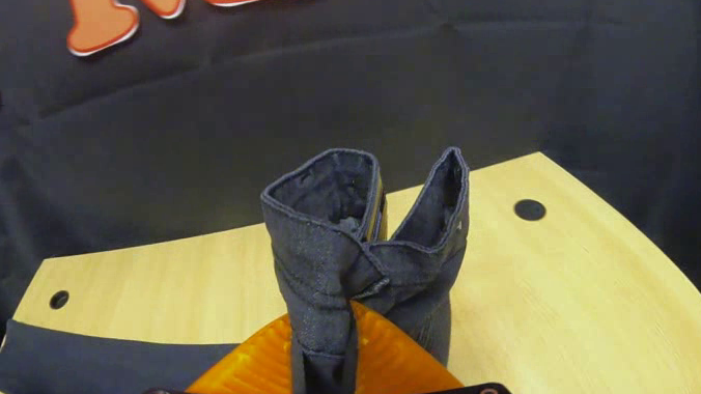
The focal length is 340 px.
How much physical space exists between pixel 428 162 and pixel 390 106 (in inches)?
5.06

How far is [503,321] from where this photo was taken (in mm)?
318

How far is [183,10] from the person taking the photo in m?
0.278

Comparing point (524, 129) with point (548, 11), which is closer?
point (548, 11)

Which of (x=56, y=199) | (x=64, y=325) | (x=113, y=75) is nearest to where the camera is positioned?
(x=113, y=75)

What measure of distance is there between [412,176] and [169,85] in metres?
0.378

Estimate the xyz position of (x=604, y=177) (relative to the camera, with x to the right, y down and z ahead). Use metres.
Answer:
(0.580, -0.033, 0.596)

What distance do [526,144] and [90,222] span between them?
31.28 inches

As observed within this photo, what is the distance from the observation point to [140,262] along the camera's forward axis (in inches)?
18.86

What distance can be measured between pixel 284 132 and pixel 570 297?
17.07 inches

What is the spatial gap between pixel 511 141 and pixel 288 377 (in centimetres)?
53.5

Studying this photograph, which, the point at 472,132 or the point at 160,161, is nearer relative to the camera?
the point at 160,161

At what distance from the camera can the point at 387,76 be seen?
38.7 cm

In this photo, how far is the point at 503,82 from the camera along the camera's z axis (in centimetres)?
42.3

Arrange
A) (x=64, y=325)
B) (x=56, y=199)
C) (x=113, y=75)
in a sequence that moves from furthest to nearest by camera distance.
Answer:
(x=56, y=199) > (x=64, y=325) > (x=113, y=75)

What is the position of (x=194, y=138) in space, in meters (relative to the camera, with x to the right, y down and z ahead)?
(-0.204, -0.085, 0.397)

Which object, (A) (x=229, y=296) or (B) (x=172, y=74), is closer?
(B) (x=172, y=74)

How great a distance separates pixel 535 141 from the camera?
51.9cm

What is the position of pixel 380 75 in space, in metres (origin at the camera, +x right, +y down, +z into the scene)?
(0.039, -0.169, 0.385)

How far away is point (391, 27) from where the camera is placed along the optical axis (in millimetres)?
343

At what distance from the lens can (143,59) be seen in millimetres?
307

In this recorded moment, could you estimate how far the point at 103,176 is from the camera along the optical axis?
1.351 feet

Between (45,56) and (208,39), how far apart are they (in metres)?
0.250
